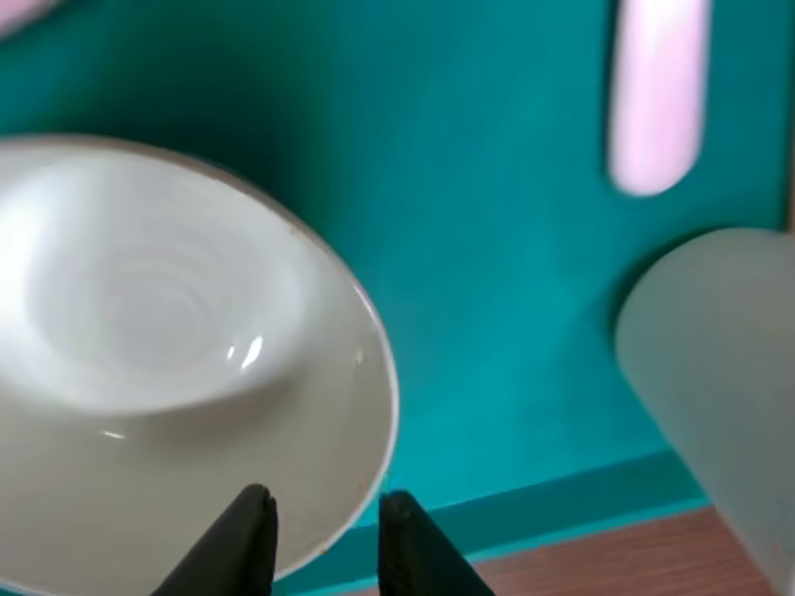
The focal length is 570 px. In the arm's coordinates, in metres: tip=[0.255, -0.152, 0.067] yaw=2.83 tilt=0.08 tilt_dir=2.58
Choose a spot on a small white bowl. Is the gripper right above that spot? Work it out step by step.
Small white bowl: at (103, 347)
Going straight down, the gripper lands at: (308, 329)
Offset right in the image ≈ -0.058 m
Offset up in the image ≈ -0.007 m
Image right, in the arm's axes = (cos(yaw), sin(yaw)) = (cos(2.83), sin(2.83)) = (-0.952, 0.307)
Image up, in the arm's axes = (-sin(yaw), cos(yaw)) = (-0.307, -0.952)
Move = offset right × image right + offset up × image up = -0.058 × (-0.952, 0.307) + (-0.007) × (-0.307, -0.952) = (0.057, -0.011) m
Target = tip + move = (0.255, -0.152) + (0.057, -0.011) = (0.312, -0.163) m
Distance to move = √(0.057² + (-0.011)²) = 0.058 m
Lined up (within 0.02 m)? 0.058 ≥ 0.02, so no
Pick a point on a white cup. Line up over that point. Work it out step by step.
White cup: at (761, 399)
Going straight down, the gripper lands at: (308, 329)
Offset right in the image ≈ 0.091 m
Offset up in the image ≈ 0.006 m (as if seen from straight overhead; perspective puts the point's pixel below the landing spot)
Image right, in the arm's axes = (cos(yaw), sin(yaw)) = (cos(2.83), sin(2.83)) = (-0.952, 0.307)
Image up, in the arm's axes = (-sin(yaw), cos(yaw)) = (-0.307, -0.952)
Move = offset right × image right + offset up × image up = 0.091 × (-0.952, 0.307) + 0.006 × (-0.307, -0.952) = (-0.088, 0.022) m
Target = tip + move = (0.255, -0.152) + (-0.088, 0.022) = (0.167, -0.130) m
Distance to move = √((-0.088)² + 0.022²) = 0.091 m
Lined up before the move (within 0.02 m)? 0.091 ≥ 0.02, so no
